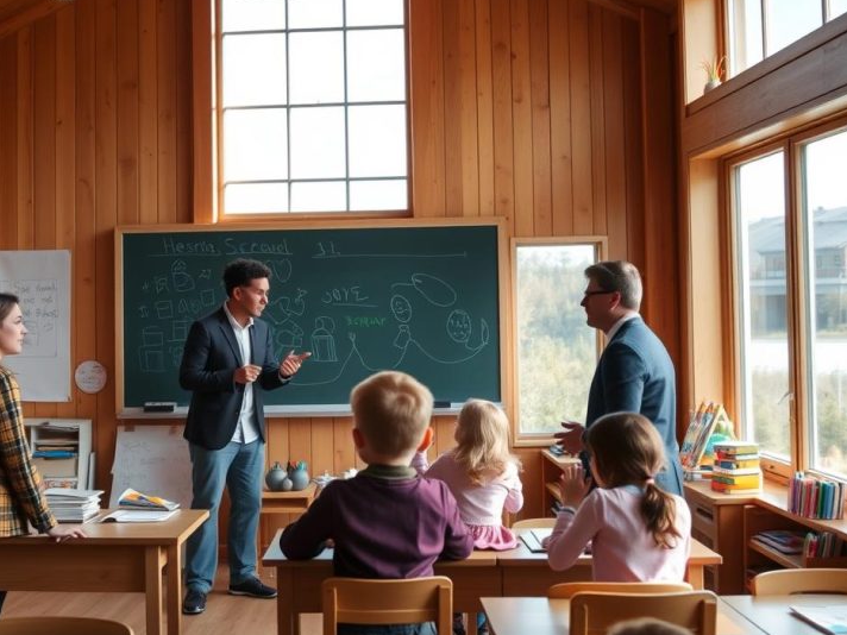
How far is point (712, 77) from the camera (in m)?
5.273
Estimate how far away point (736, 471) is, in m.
4.684
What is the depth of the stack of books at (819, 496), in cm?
408.6
